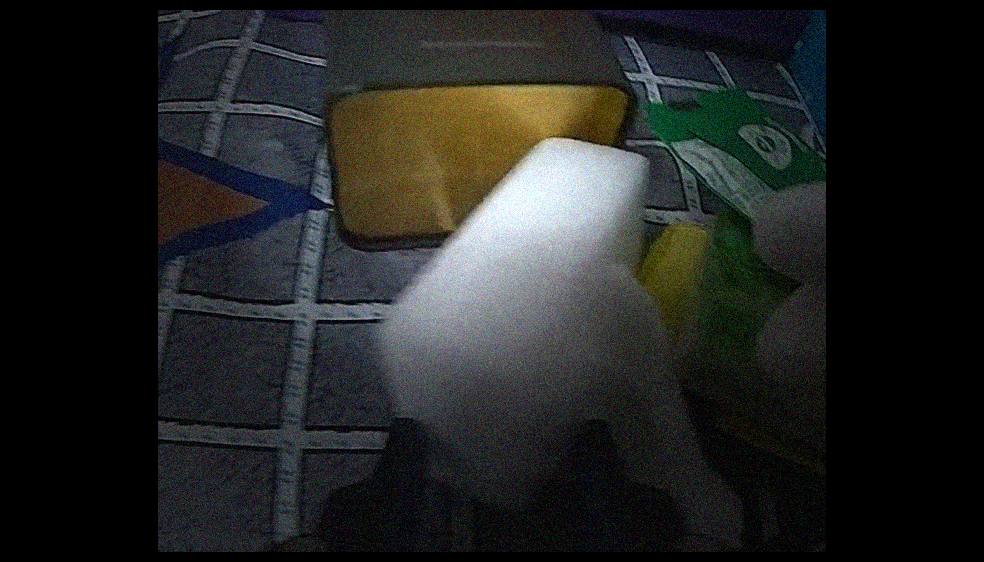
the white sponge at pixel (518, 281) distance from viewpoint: 10.5 cm
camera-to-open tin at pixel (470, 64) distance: 13.9 cm
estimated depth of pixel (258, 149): 19.2 cm
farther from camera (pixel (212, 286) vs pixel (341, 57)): Pixel (212, 286)
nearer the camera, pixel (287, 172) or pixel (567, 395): Pixel (567, 395)
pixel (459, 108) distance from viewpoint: 14.2 cm
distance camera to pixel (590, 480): 9.2 cm
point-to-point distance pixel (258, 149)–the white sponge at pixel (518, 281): 12.9 cm
